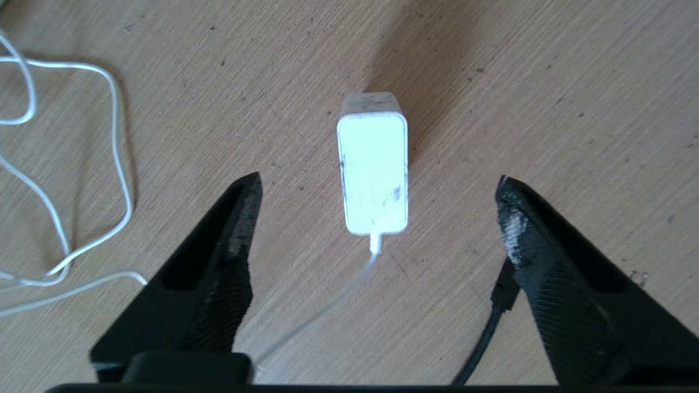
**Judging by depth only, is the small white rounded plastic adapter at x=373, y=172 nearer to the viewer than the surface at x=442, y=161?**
Yes

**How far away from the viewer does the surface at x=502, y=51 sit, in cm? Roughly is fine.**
It's 19cm away.

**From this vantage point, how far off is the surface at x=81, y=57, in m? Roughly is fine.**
It's about 0.20m away.

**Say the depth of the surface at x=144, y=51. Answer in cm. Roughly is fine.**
It's about 20cm away.

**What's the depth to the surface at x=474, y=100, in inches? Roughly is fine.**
I'd say 8in.

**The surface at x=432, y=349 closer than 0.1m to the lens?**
No

